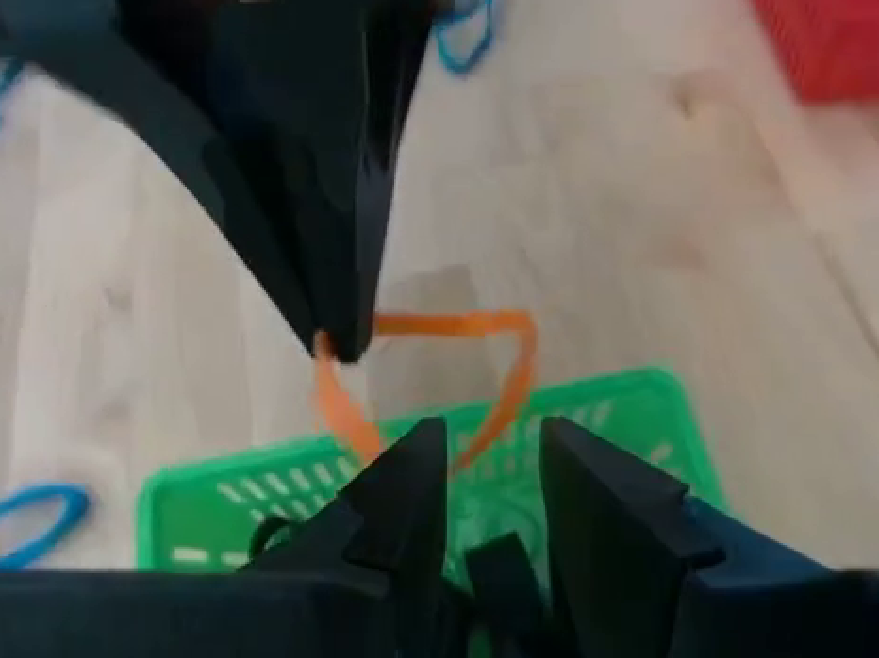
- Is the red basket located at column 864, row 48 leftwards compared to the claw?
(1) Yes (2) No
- (2) No
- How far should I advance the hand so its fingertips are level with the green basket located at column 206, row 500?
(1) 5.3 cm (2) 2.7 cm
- (1) 5.3 cm
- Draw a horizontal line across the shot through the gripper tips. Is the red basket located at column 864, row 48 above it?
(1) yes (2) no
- (1) yes
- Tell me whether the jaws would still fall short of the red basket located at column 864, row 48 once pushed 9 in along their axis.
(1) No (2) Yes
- (1) No
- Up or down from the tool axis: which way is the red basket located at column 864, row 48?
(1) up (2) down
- (1) up
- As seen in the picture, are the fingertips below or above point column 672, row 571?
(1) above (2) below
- (1) above
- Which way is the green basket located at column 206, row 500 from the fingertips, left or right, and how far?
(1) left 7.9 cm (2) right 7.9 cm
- (1) left 7.9 cm
